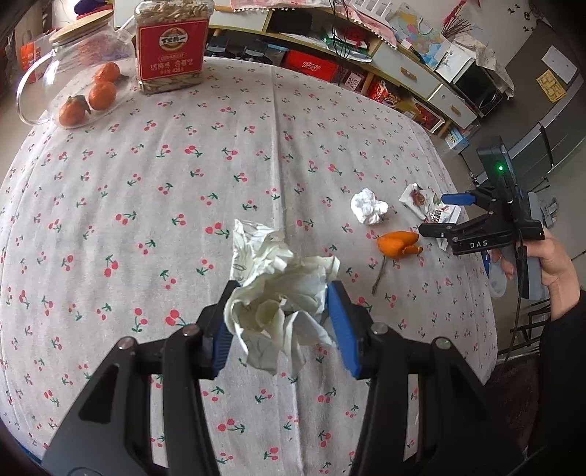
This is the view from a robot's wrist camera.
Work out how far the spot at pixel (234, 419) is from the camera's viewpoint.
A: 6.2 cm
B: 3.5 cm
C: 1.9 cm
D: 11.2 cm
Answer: D: 11.2 cm
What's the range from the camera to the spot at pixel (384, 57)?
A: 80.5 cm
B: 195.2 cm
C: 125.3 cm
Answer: A: 80.5 cm
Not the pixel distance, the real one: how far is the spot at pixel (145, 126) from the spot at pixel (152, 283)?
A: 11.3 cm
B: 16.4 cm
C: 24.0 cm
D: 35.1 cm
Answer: B: 16.4 cm
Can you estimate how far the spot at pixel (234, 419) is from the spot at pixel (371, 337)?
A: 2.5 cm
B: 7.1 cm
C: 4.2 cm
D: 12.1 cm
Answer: D: 12.1 cm
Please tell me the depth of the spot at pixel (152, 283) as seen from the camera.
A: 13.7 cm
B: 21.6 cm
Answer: A: 13.7 cm
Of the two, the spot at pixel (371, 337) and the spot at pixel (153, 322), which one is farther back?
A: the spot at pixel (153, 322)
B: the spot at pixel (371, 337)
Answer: A: the spot at pixel (153, 322)
